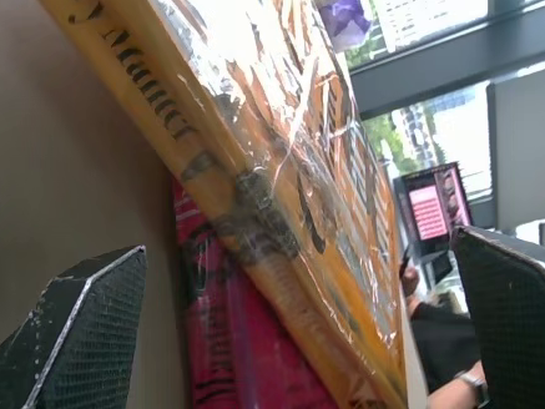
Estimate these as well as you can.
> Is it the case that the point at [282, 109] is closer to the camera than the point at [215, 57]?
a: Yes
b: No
b
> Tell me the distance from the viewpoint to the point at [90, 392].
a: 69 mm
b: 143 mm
a
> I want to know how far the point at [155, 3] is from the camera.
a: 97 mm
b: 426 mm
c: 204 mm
a
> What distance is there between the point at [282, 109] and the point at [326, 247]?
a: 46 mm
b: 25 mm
a
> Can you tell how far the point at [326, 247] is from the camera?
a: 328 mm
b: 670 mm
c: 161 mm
c
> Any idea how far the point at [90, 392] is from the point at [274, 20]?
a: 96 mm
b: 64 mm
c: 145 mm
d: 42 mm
c
